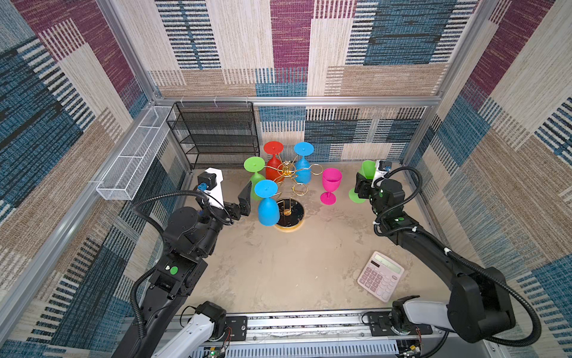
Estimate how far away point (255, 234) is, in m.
0.970
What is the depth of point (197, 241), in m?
0.449
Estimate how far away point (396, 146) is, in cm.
119.6
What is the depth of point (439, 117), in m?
0.985
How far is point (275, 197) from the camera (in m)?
0.895
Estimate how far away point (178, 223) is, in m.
0.422
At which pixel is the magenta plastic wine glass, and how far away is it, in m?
(331, 178), 0.956 m
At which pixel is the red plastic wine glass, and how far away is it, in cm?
(273, 170), 79.7 cm
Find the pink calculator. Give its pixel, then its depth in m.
(379, 269), 0.845 m
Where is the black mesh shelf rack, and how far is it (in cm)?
(200, 129), 109.0 cm
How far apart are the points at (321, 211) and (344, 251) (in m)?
0.209
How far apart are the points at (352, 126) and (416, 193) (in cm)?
59.2
